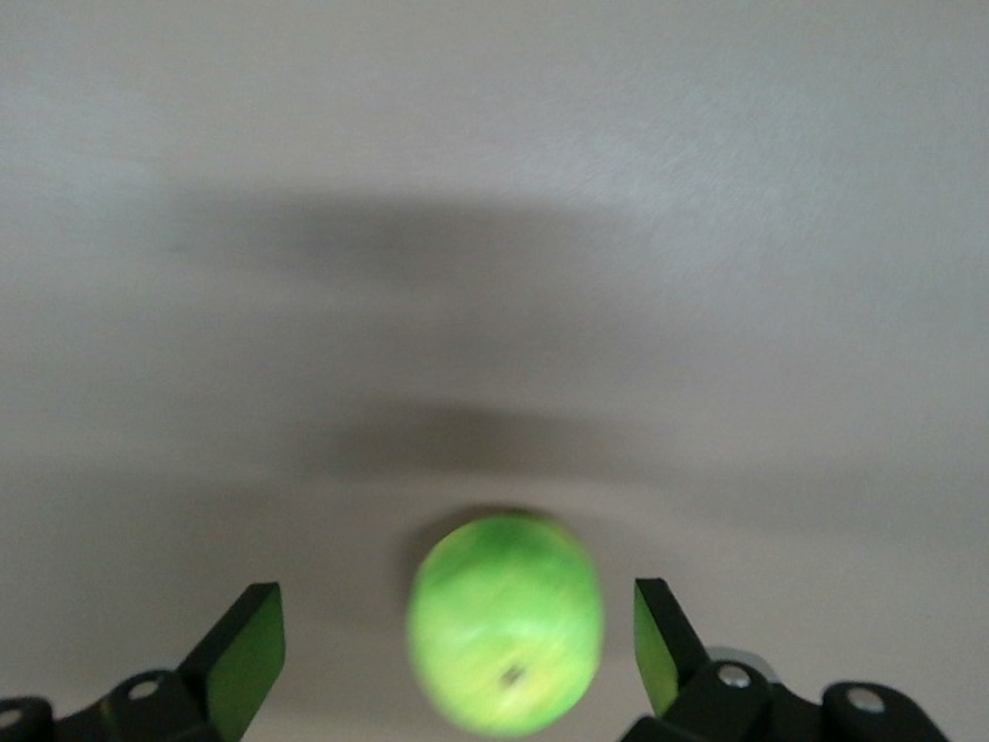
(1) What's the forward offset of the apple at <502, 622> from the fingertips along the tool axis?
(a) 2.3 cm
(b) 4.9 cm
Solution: b
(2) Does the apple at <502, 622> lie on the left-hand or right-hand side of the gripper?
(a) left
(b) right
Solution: b
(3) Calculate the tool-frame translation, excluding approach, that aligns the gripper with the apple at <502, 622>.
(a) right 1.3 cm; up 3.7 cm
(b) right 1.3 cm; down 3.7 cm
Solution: b
